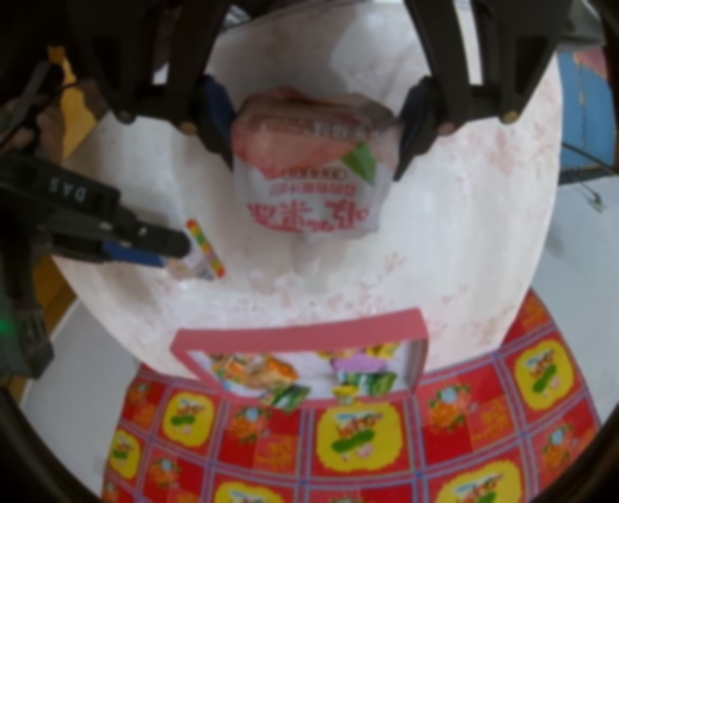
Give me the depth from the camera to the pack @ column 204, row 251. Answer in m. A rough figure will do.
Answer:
0.16
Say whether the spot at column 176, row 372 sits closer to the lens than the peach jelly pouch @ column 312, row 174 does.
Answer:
No
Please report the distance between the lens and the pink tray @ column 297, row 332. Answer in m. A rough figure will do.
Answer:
0.21
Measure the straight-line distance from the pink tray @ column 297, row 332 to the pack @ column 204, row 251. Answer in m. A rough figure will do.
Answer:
0.11
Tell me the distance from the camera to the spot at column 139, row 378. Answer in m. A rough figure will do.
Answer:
0.36
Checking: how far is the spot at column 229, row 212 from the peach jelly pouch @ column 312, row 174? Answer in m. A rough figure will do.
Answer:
0.09
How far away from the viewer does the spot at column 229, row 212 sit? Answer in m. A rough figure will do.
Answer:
0.16
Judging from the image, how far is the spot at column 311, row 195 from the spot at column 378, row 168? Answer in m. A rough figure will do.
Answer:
0.03
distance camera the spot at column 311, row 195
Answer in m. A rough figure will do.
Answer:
0.10
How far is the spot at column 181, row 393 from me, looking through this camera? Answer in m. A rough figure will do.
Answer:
0.33
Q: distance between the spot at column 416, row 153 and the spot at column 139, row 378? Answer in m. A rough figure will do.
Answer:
0.65
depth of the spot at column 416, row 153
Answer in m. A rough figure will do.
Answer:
0.09
